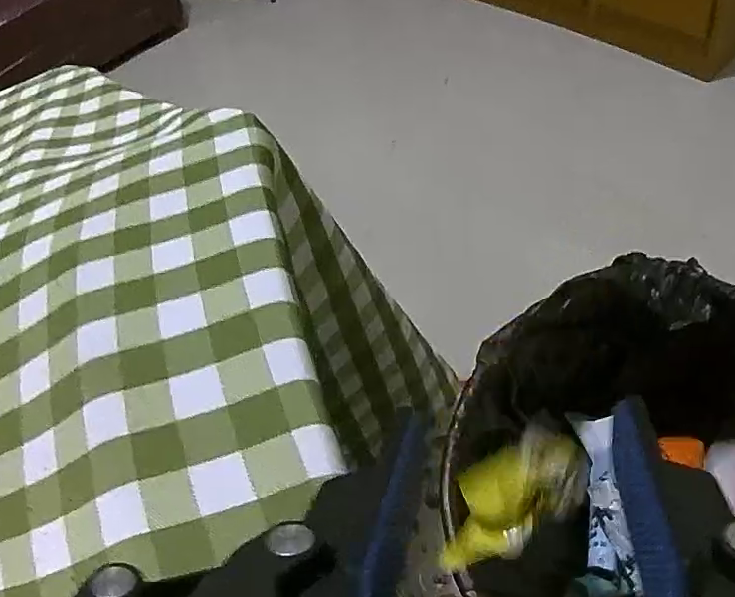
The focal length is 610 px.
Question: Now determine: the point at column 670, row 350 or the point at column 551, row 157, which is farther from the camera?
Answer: point at column 551, row 157

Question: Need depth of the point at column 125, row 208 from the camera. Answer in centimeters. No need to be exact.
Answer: 22

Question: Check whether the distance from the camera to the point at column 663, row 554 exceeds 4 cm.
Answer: Yes

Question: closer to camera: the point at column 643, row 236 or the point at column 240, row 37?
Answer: point at column 643, row 236

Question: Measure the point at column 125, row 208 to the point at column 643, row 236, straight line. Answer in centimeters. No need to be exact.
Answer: 93

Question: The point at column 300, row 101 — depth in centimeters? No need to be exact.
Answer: 138

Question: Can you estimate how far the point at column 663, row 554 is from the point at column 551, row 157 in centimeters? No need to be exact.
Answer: 114

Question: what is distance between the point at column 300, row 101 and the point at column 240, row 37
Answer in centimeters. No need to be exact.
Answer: 49

